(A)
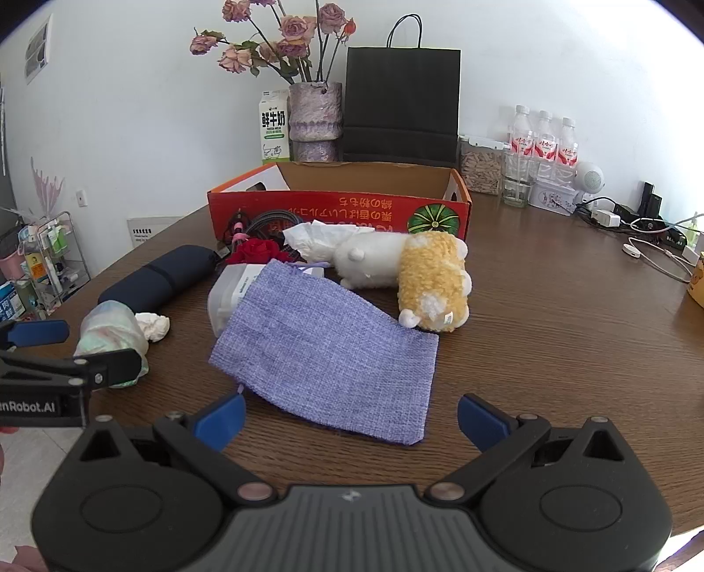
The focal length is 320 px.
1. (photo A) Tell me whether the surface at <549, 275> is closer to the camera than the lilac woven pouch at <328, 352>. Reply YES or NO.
NO
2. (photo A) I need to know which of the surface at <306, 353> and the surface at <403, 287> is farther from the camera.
The surface at <403, 287>
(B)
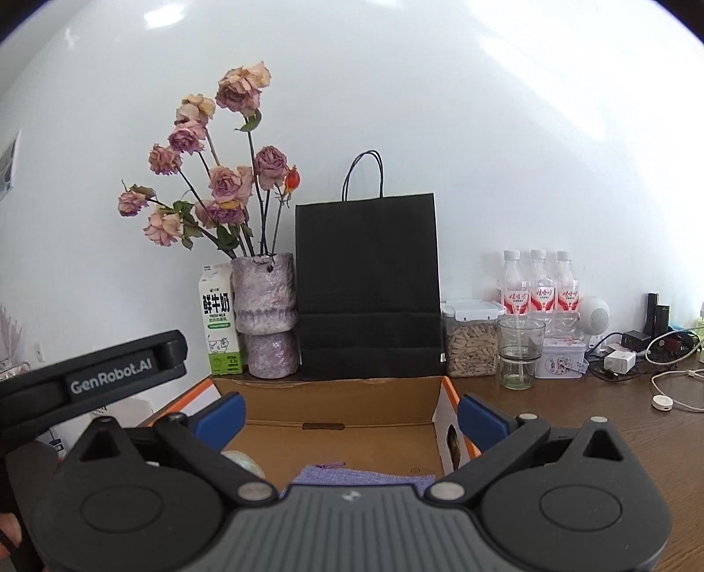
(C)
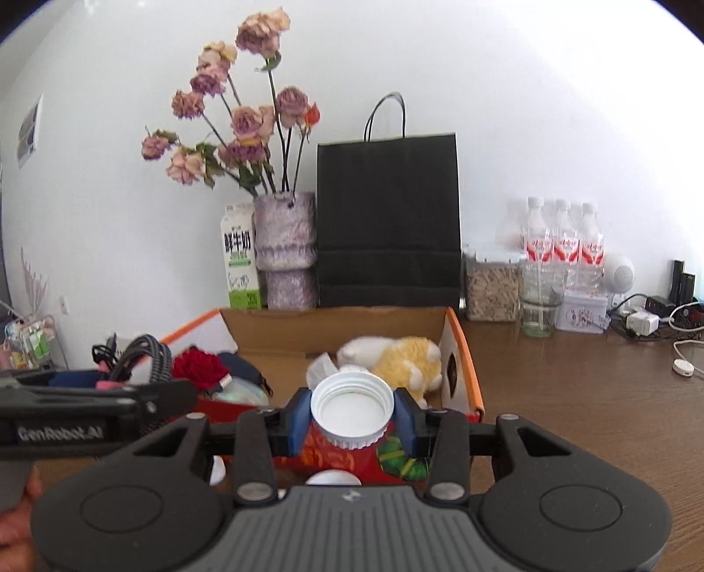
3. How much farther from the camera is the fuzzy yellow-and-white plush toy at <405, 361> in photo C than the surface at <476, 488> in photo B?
24.1 cm
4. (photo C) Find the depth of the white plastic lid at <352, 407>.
13.2 cm
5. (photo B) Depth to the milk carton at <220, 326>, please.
63.6 cm
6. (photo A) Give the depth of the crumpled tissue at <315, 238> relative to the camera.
29.8 cm
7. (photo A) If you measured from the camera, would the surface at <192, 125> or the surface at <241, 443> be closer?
The surface at <241, 443>
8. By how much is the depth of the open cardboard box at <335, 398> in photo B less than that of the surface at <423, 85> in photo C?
10.1 cm
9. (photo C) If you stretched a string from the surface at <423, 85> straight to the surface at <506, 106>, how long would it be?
17.1 cm
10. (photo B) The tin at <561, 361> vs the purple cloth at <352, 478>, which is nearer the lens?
The purple cloth
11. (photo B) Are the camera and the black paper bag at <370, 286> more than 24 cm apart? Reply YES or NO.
YES
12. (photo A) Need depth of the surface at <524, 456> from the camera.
6.8 cm
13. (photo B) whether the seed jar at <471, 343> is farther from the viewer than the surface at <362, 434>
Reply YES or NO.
YES
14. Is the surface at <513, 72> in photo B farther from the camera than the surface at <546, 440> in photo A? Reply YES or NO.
YES
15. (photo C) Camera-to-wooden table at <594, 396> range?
29.0 cm
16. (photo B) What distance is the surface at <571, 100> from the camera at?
49.3 cm
